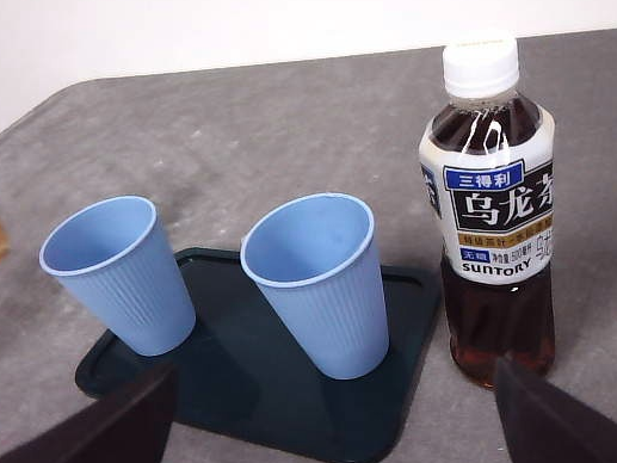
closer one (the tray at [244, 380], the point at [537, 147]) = The point at [537, 147].
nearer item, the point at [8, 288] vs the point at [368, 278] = The point at [368, 278].
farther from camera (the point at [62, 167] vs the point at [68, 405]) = The point at [62, 167].
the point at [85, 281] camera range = 363 mm.
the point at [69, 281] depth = 366 mm.
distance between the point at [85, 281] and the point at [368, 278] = 189 mm.
